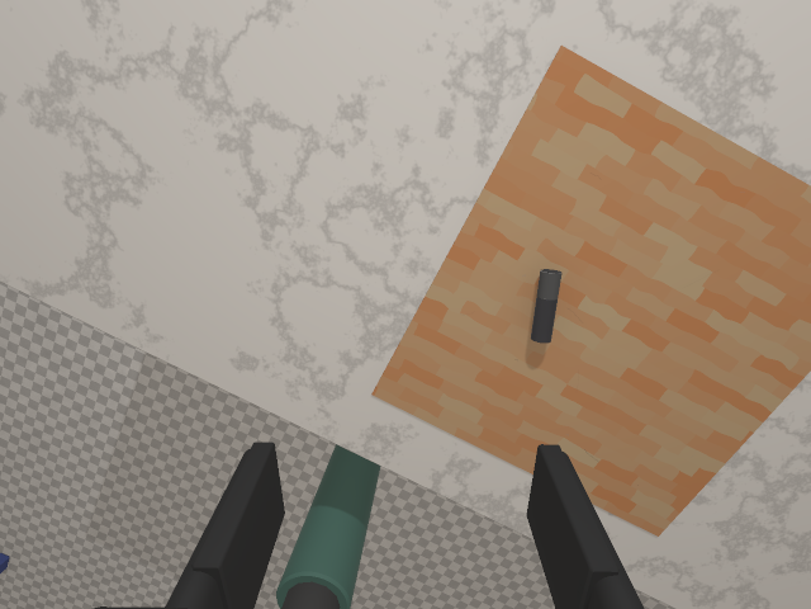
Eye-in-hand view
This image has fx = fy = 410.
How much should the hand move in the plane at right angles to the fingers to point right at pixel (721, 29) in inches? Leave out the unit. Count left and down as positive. (-9.4, -6.4)
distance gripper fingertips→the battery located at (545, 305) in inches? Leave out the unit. 11.0
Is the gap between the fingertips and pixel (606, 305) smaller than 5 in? Nope.
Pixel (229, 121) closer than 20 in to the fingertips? Yep.
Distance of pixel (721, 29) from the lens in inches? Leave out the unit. 12.1
